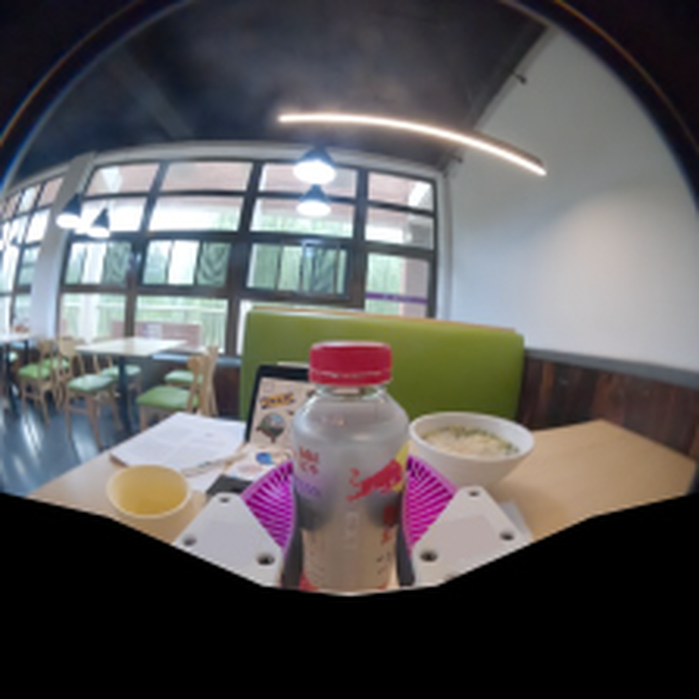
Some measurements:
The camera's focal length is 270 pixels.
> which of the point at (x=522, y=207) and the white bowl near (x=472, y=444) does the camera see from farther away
The point at (x=522, y=207).
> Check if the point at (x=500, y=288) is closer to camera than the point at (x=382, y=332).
Nope.
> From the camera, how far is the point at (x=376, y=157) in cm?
250 centimetres.
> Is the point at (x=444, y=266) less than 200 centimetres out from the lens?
Nope.
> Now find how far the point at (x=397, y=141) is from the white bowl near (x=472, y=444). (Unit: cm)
317 centimetres.
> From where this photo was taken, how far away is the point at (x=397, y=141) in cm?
236 centimetres.
